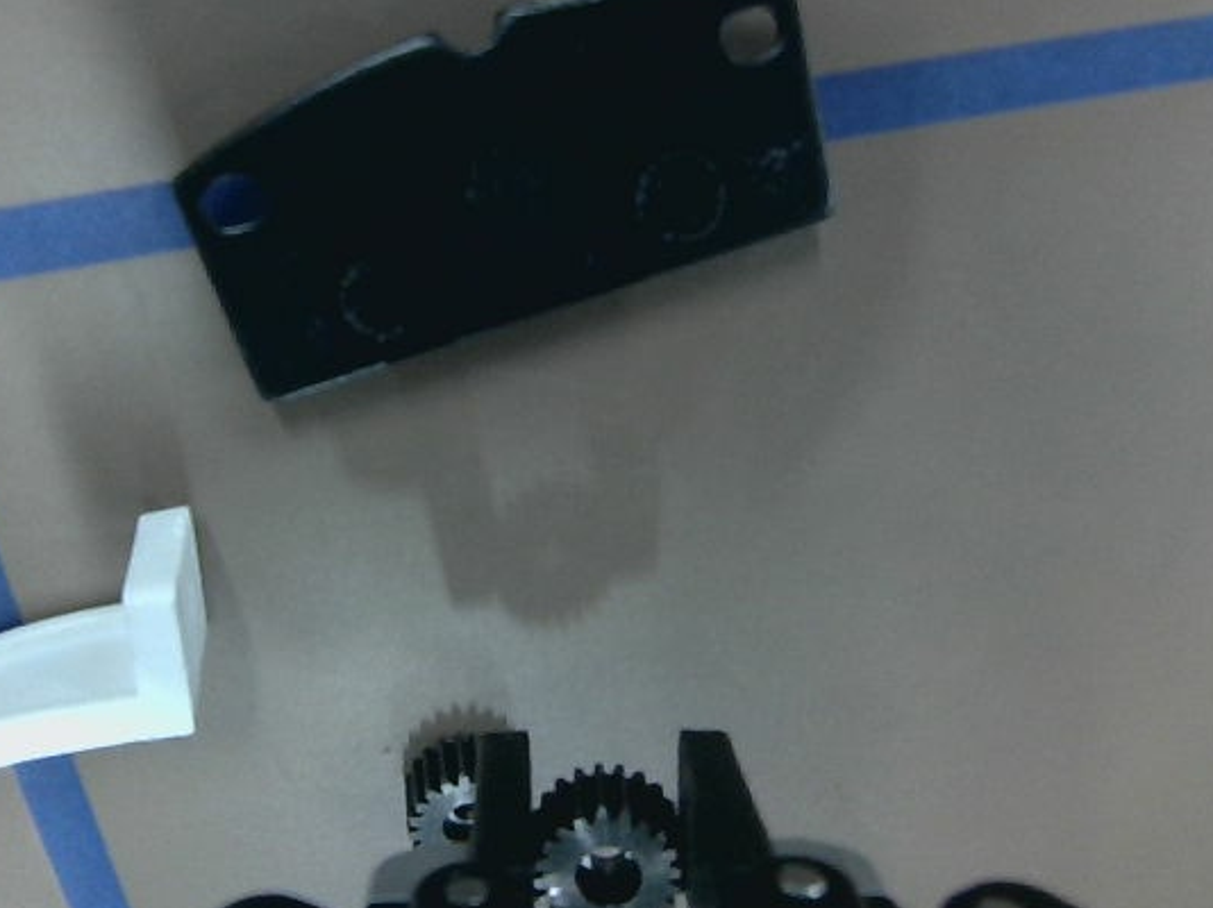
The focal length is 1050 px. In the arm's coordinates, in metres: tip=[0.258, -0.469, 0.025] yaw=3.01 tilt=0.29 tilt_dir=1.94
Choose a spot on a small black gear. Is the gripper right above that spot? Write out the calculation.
Small black gear: at (609, 879)
Spot straight below the gripper: (603, 796)
Offset right in the picture ≈ -0.001 m
Offset up in the picture ≈ -0.004 m
Picture right, in the arm's axes = (cos(yaw), sin(yaw)) = (cos(3.01), sin(3.01)) = (-0.991, 0.131)
Picture up, in the arm's axes = (-sin(yaw), cos(yaw)) = (-0.131, -0.991)
Move = offset right × picture right + offset up × picture up = -0.001 × (-0.991, 0.131) + (-0.004) × (-0.131, -0.991) = (0.002, 0.004) m
Target = tip + move = (0.258, -0.469) + (0.002, 0.004) = (0.260, -0.465) m
Distance to move = √(0.002² + 0.004²) = 0.004 m
Lined up (within 0.02 m)? 0.004 < 0.02, so yes
